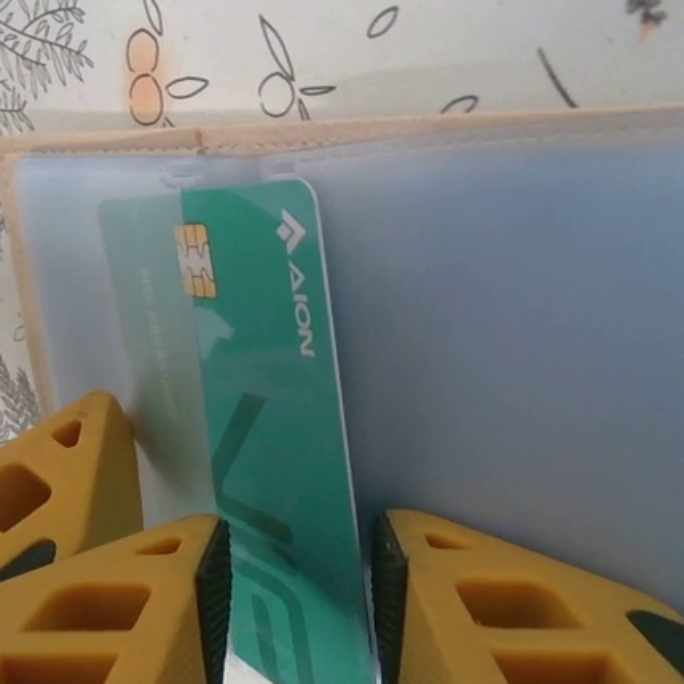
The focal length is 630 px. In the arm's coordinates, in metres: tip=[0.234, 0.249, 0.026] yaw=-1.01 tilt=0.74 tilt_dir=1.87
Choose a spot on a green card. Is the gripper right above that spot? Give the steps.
Green card: at (267, 459)
Spot straight below the gripper: (325, 528)
Error right in the image ≈ -0.013 m
Error up in the image ≈ 0.008 m
Image right, in the arm's axes = (cos(yaw), sin(yaw)) = (cos(-1.01), sin(-1.01)) = (0.532, -0.847)
Image up, in the arm's axes = (-sin(yaw), cos(yaw)) = (0.847, 0.532)
Move = error right × image right + error up × image up = -0.013 × (0.532, -0.847) + 0.008 × (0.847, 0.532) = (0.000, 0.015) m
Target = tip + move = (0.234, 0.249) + (0.000, 0.015) = (0.234, 0.264) m
Length of the move = √(0.000² + 0.015²) = 0.015 m
Lined up (within 0.02 m)? 0.015 < 0.02, so yes
